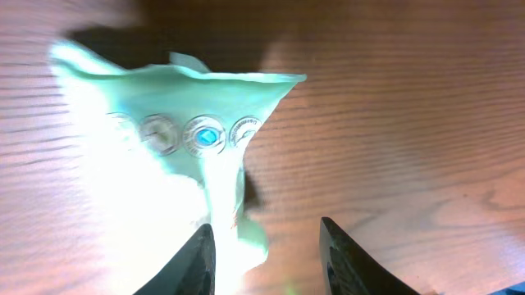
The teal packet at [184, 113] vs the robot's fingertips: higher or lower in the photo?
Higher.

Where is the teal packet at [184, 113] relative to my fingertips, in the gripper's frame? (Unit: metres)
Left 0.028 metres, then up 0.041 metres, then forward 0.024 metres.

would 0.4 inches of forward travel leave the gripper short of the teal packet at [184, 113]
Yes.

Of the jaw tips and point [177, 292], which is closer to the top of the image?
The jaw tips.

